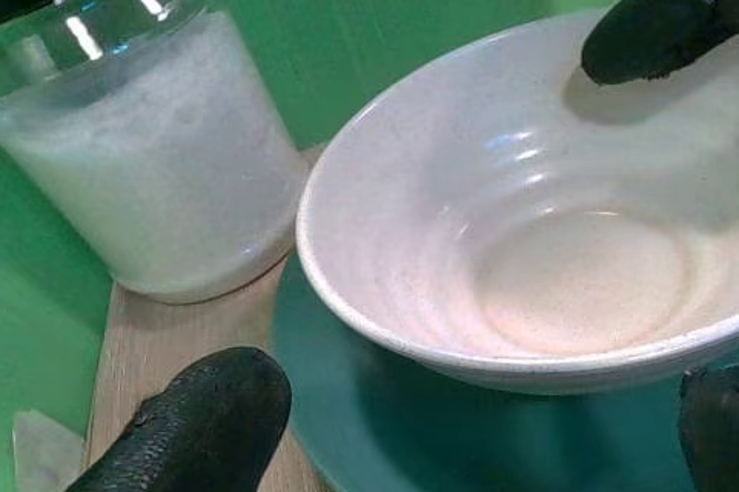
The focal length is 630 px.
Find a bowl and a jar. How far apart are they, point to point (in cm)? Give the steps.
Bowl: at (527, 228), depth: about 23.9 cm
Jar: at (108, 76), depth: about 23.2 cm
Gap in the image plane: about 16.5 cm
Depth gap = 23.9 - 23.2 = 0.7 cm
Distance = sqrt(gap in the image plane^2 + depth gap^2) = sqrt(16.5^2 + 0.7^2) = 16.5 cm
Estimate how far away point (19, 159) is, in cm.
24.6
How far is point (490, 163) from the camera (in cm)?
24.0
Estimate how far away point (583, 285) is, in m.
0.216
